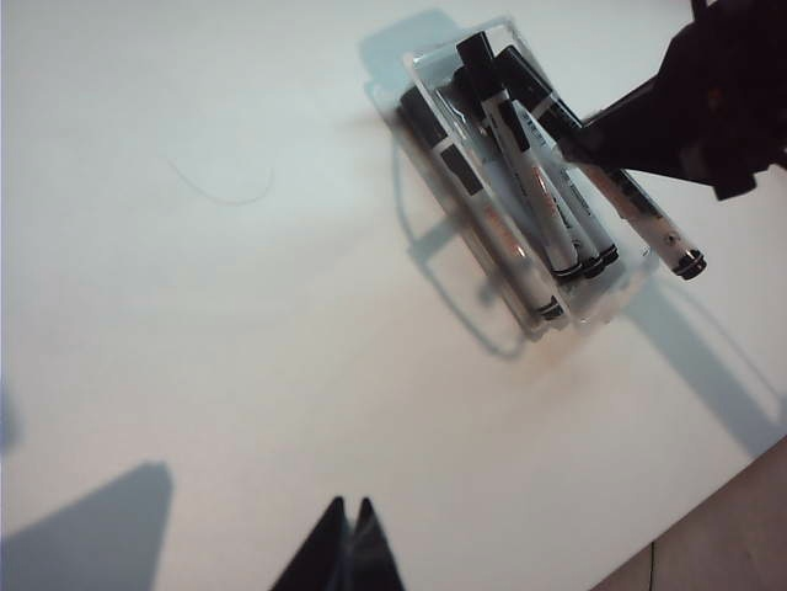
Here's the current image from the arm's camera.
What lateral correction lines the TCP up with the marker near (498, 228), in centimetres?
Right 5.8 centimeters.

Along the approach vector, what's the offset from the TCP to the marker near (498, 228), in centimetres?
21.8 centimeters.

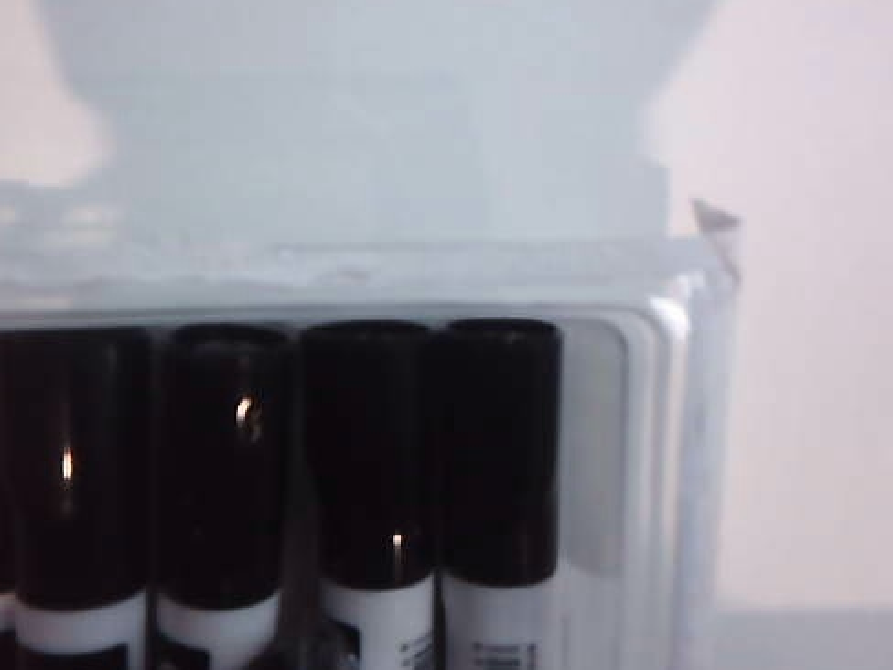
What lateral correction lines the TCP up with the marker near (359, 367), in centimetres?
Right 0.6 centimeters.

Along the approach vector, what's the offset from the TCP to the marker near (359, 367), in centimetres?
2.1 centimeters.

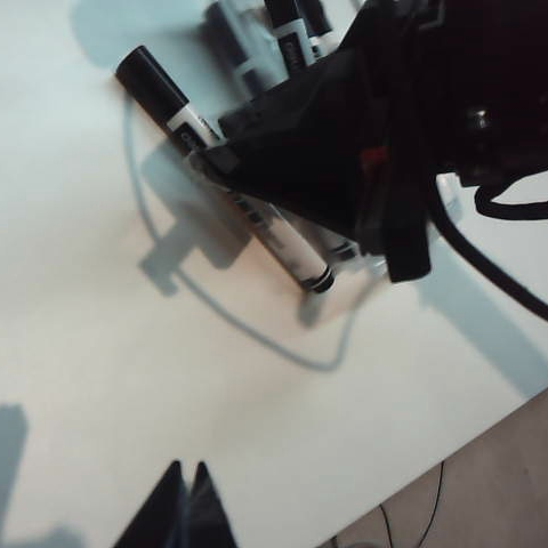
What lateral correction lines the TCP up with the marker near (139, 73), in centimetres?
Left 3.5 centimeters.

Along the approach vector, what's the offset from the TCP to the marker near (139, 73), in centimetres?
17.7 centimeters.

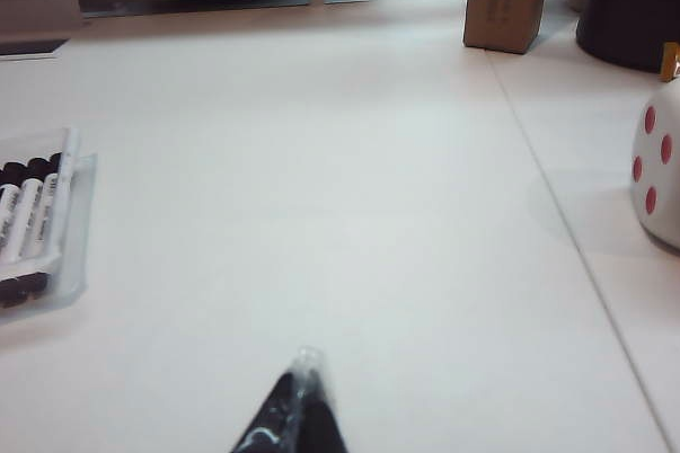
What lateral correction lines the TCP up with the marker near (37, 168), in centimetres?
Left 23.0 centimeters.

Along the approach vector, what's the offset from the TCP to the marker near (37, 168), in centimetres?
26.8 centimeters.

